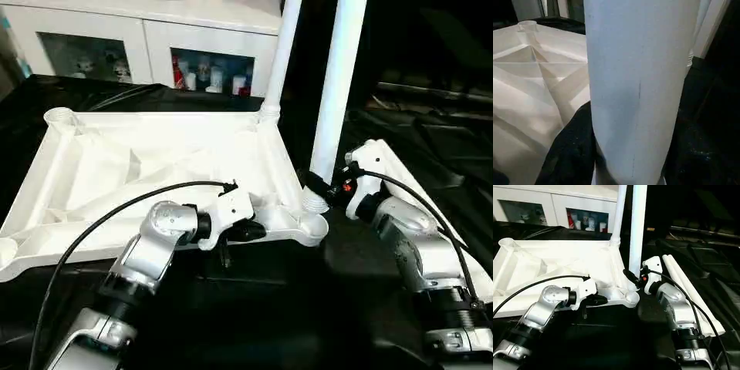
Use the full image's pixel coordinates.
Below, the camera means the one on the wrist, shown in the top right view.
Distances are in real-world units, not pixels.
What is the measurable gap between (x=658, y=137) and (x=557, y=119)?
0.253 meters

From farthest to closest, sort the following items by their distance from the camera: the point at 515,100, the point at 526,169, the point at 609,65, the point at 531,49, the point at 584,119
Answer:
1. the point at 531,49
2. the point at 515,100
3. the point at 526,169
4. the point at 584,119
5. the point at 609,65

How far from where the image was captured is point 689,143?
0.198 feet

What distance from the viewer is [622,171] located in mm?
67

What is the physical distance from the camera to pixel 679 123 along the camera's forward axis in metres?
0.071

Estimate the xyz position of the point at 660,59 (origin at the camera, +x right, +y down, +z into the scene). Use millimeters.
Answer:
(14, -11, 48)

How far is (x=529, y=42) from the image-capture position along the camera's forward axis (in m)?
0.528

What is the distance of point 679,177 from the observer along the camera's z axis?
0.064 metres

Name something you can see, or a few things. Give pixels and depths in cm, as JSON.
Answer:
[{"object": "leg", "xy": [637, 85], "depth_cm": 5.1}]

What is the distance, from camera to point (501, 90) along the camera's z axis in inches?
12.85

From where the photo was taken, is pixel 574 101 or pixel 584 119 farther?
pixel 574 101

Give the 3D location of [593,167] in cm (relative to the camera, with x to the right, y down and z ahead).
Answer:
(-1.1, 3.6, 7.4)

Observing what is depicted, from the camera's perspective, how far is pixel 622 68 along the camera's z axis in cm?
5.0

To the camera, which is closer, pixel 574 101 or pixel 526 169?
pixel 526 169

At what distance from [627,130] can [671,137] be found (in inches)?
0.95

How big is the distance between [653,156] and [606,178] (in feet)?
0.088

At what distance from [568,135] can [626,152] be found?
0.025 metres

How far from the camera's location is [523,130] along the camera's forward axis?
255 mm
